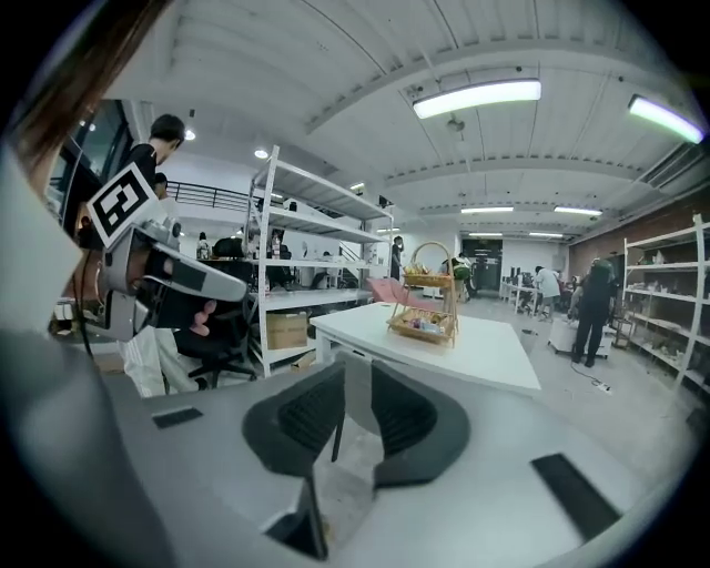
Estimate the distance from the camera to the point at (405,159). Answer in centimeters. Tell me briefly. Looks like 253 cm.
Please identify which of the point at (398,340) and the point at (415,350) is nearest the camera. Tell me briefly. The point at (415,350) is nearer.
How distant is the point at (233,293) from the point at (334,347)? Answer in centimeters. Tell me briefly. roughly 201 cm
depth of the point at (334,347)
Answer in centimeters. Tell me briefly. Roughly 195 cm from the viewpoint.
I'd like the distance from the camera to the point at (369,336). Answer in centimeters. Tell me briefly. Maybe 56 cm.
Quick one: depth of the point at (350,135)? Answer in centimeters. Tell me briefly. Somewhere near 203 cm.
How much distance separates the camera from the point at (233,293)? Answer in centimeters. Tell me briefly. Its depth is about 14 cm.
